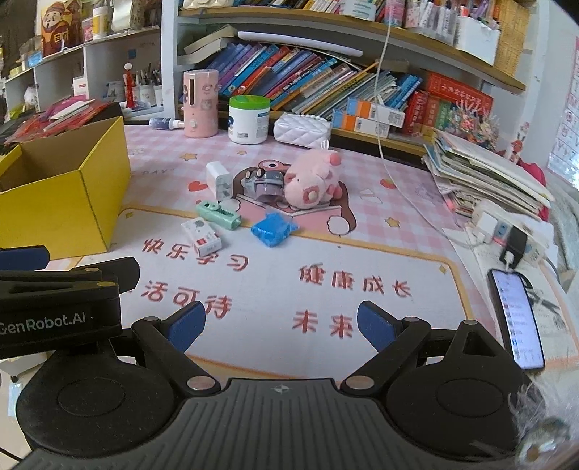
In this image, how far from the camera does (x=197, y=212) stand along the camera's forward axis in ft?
1.232

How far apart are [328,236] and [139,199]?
30.5cm

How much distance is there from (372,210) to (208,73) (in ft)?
1.526

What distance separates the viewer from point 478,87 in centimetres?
63.1

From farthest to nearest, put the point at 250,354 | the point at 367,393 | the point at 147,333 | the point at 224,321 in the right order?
the point at 224,321, the point at 250,354, the point at 147,333, the point at 367,393

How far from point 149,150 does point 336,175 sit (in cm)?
42.2

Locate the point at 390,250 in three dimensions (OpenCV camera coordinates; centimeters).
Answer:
(15.7, 1.5, 36.1)

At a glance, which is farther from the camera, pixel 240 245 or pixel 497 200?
pixel 497 200

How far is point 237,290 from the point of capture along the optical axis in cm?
28.7

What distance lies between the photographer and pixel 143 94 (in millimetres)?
799

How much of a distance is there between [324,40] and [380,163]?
37.9cm

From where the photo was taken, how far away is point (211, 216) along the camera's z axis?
0.361 meters

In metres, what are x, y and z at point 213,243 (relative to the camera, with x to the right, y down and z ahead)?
(-0.079, 0.004, 0.318)

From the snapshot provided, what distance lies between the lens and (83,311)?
0.230 feet

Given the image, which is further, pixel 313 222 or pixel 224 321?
pixel 313 222

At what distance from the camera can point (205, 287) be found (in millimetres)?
283

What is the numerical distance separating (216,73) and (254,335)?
571 mm

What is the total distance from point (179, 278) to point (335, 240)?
20.8cm

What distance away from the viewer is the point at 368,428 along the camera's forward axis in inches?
1.62

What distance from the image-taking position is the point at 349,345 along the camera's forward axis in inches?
9.70

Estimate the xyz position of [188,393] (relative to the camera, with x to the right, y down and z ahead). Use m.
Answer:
(-0.021, 0.035, 0.052)

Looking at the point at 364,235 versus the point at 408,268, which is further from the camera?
the point at 364,235

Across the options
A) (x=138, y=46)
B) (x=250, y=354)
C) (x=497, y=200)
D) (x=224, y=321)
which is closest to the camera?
(x=250, y=354)
